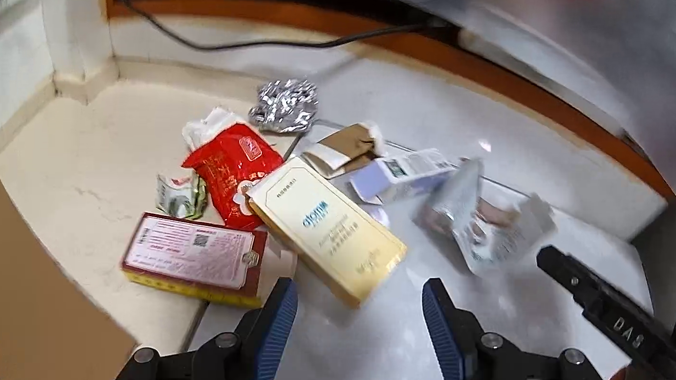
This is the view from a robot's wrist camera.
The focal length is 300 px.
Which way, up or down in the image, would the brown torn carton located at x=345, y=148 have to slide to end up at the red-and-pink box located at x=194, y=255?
down

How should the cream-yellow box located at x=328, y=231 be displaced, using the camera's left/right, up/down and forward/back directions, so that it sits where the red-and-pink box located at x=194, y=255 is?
4.3 inches left, 0.8 inches down and 0.4 inches back

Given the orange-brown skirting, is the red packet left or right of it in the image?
left

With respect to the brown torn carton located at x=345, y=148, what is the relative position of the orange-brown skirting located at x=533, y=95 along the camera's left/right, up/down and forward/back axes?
9.0 inches right, 2.7 inches up and 1.3 inches back

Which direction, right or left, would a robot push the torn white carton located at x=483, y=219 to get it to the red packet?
left

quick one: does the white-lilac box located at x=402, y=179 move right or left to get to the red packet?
left

